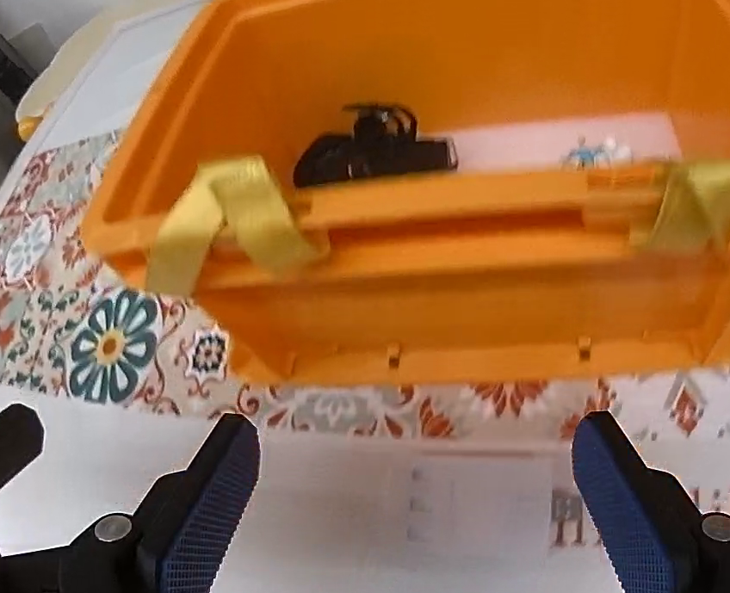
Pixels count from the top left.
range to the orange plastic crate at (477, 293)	210 mm
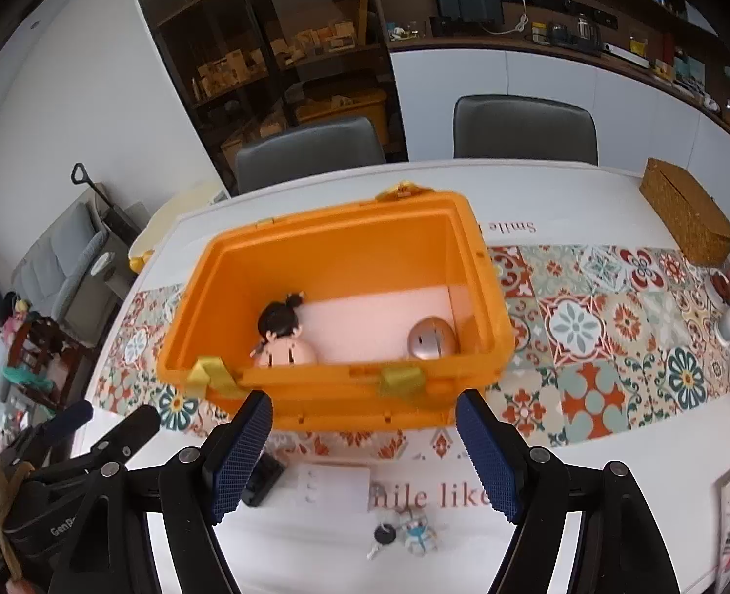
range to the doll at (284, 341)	333 mm
